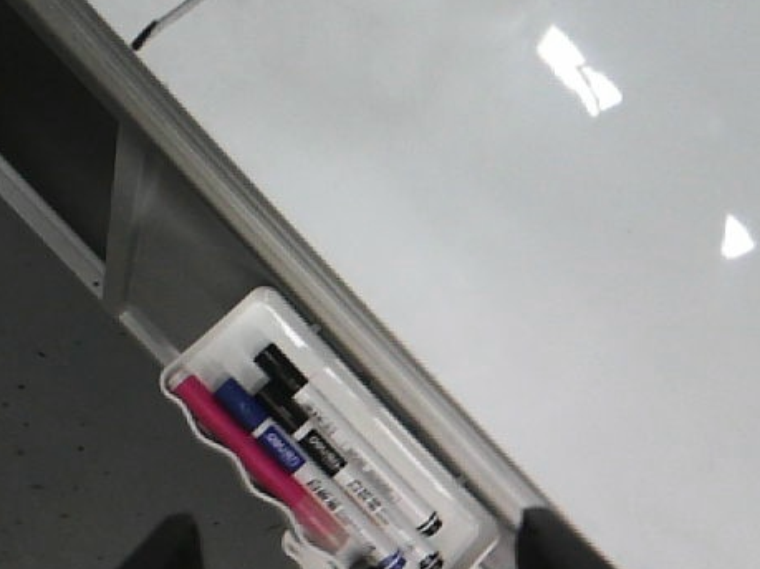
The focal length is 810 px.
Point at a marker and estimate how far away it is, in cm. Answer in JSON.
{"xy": [398, 493], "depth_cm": 46.0}
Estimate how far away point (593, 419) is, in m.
0.30
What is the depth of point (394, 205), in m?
0.29
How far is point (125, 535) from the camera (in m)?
1.06
